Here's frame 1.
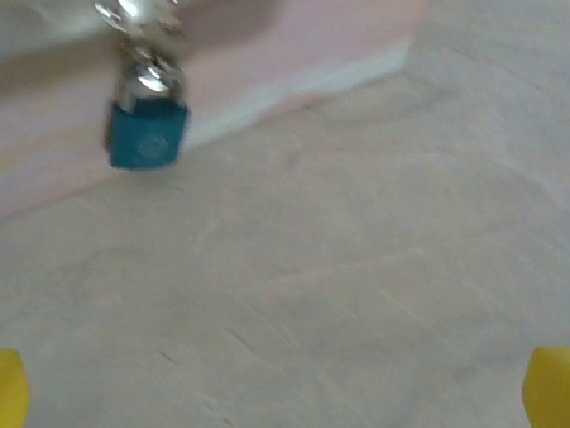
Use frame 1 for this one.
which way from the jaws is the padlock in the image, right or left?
Left
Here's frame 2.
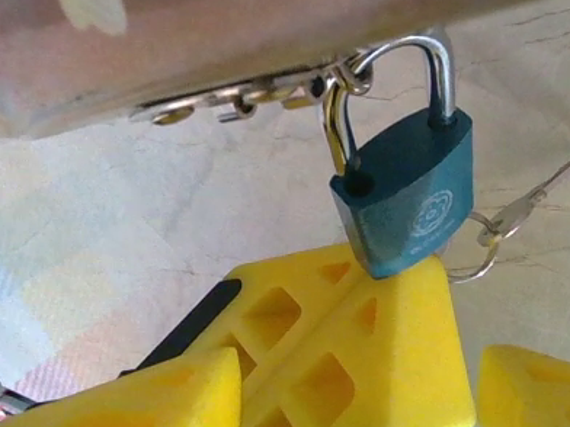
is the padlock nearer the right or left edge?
Right
